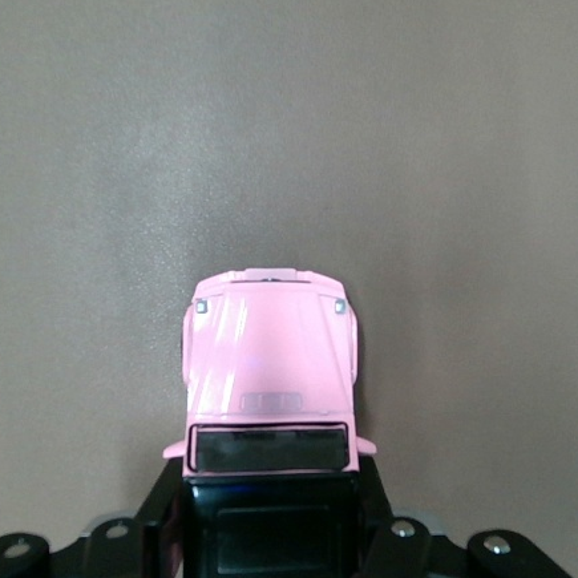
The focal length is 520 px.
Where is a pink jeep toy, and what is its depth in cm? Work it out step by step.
Position in the image: (270, 334)
Edge pixels: (262, 268), (269, 471)
Span in the image = √((269 − 262)² + (471 − 268)²) = 203 px
Real span ≈ 5.7 cm
Distance from the camera = focal length × real span ÷ span in the image = 520 × 5.7 ÷ 203 = 14.6 cm
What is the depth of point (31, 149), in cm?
17.0
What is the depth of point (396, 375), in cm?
17.1
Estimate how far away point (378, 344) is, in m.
0.171
